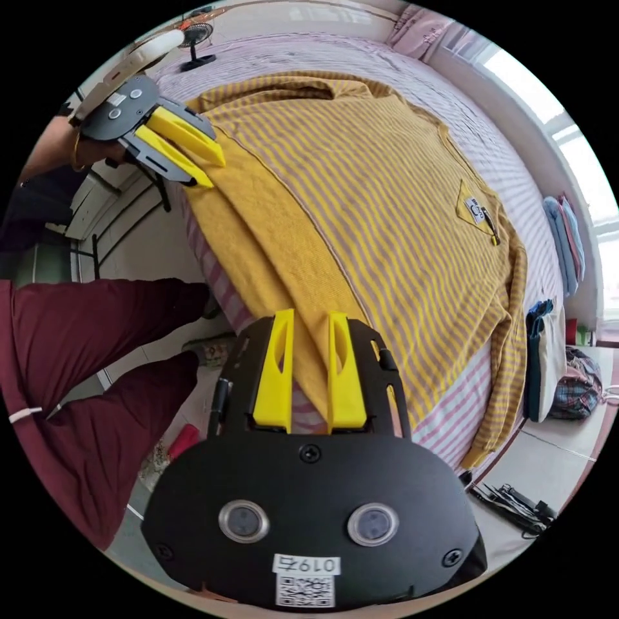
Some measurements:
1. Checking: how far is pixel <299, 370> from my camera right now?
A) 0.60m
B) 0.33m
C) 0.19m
C
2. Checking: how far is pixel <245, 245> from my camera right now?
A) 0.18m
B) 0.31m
A
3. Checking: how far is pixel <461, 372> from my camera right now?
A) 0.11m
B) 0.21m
B
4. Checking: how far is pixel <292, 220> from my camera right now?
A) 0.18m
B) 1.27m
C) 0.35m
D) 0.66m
A
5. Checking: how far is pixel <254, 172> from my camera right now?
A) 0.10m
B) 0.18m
B
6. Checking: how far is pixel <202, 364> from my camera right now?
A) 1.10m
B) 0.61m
B
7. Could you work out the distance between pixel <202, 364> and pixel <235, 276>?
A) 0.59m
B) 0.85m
A
